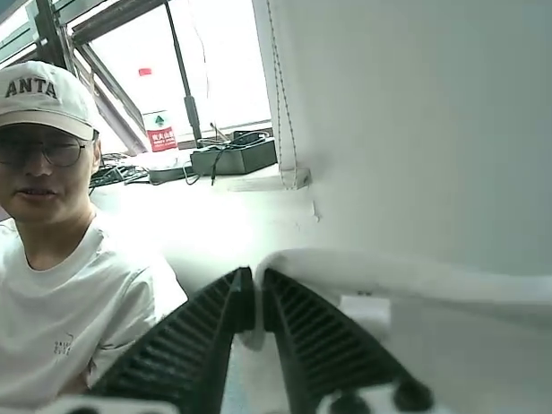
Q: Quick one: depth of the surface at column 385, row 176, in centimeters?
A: 63.8 centimeters
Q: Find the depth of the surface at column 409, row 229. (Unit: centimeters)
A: 64.4 centimeters
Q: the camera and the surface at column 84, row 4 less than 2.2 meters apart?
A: Yes
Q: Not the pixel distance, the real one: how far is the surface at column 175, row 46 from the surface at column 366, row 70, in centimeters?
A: 72.1 centimeters
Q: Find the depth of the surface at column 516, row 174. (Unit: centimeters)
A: 53.7 centimeters
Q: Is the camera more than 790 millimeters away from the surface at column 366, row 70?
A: No
